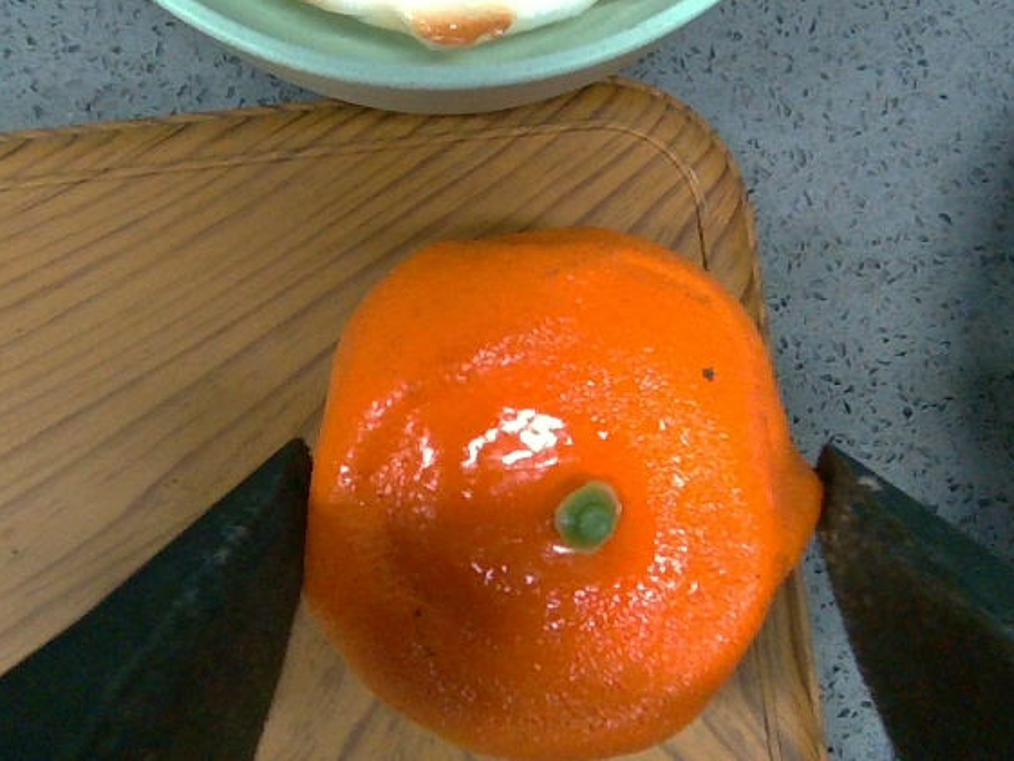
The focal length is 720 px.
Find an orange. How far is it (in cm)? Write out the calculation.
Position in the image: (561, 492)
Opposite edges: (414, 720), (677, 256)
Apparent size = √((677 − 414)² + (720 − 256)²) = 533 px
Physical size ≈ 6.6 cm
Distance = focal length × physical size / apparent size = 720 × 6.6 / 533 = 8.9 cm
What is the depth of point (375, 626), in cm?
8.6
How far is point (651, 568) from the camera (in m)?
0.081
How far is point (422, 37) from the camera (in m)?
0.129
